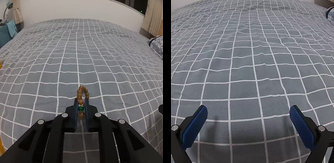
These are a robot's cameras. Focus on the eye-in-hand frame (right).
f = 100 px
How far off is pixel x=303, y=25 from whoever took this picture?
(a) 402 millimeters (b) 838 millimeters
a
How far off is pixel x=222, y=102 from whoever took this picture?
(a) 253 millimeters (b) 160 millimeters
b
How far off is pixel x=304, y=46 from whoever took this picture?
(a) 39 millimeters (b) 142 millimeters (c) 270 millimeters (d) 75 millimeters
c
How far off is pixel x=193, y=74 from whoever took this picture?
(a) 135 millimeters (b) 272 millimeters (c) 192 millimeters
c
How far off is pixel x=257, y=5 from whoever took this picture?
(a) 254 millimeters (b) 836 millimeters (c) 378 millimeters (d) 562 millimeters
d
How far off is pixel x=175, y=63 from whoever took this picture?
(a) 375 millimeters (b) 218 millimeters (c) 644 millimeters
b
